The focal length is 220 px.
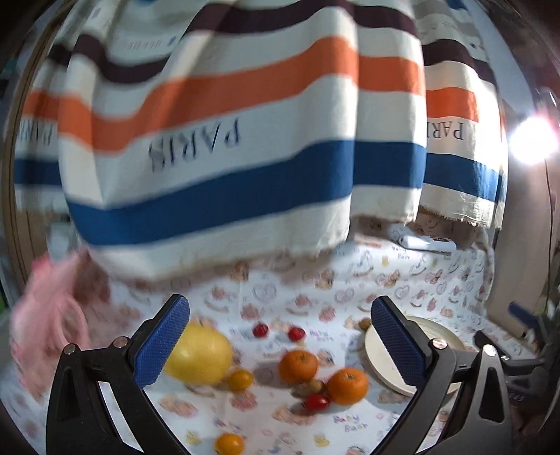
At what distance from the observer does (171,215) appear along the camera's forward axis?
24.3 cm

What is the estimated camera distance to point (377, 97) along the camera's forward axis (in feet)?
0.764

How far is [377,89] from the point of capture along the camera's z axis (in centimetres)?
22.8

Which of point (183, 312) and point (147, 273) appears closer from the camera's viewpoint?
point (183, 312)

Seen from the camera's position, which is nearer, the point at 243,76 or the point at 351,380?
the point at 351,380

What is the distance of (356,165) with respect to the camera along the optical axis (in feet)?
0.865

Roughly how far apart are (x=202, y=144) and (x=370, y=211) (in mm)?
243

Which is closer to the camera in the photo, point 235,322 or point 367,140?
point 367,140

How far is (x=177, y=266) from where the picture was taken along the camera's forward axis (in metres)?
0.246

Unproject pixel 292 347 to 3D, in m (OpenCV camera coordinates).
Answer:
(0.021, 0.173, 0.294)

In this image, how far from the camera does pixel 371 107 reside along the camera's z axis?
0.790 feet

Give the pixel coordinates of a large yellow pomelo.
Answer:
(200,355)

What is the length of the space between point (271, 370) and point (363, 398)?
127mm

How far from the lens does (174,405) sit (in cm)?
16.3

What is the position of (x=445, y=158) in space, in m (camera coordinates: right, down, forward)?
(0.310, -0.141, 0.292)

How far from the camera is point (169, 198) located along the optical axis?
242mm

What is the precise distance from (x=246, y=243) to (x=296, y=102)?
18.3 cm

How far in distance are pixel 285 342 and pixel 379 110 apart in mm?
368
